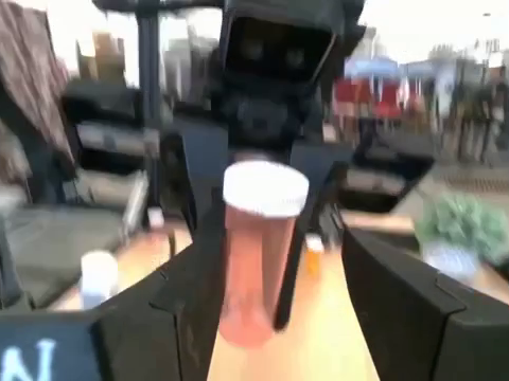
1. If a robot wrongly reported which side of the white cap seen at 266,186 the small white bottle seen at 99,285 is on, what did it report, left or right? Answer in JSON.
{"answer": "right"}
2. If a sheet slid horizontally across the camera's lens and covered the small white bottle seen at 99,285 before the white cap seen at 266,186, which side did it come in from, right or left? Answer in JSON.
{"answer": "left"}
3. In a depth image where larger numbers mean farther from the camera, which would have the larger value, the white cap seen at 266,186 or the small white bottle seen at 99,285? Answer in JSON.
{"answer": "the small white bottle"}
